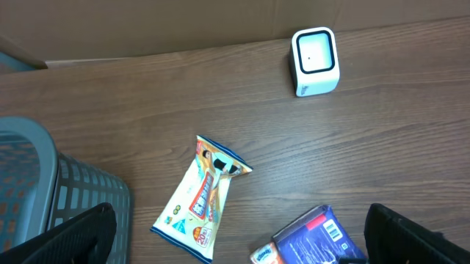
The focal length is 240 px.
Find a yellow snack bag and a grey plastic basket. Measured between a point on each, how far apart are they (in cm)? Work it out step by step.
Yellow snack bag: at (186, 224), depth ≈ 46.2 cm
Grey plastic basket: at (53, 186), depth ≈ 24.8 cm
Gap across the image ≈ 15.5 cm
Depth gap = 46.2 − 24.8 = 21.4 cm
Total distance = √(gap across the image² + depth gap²) = √(15.5² + 21.4²) = 26.4 cm
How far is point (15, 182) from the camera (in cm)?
46.1
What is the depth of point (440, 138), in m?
0.50
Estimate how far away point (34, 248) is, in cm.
6.1
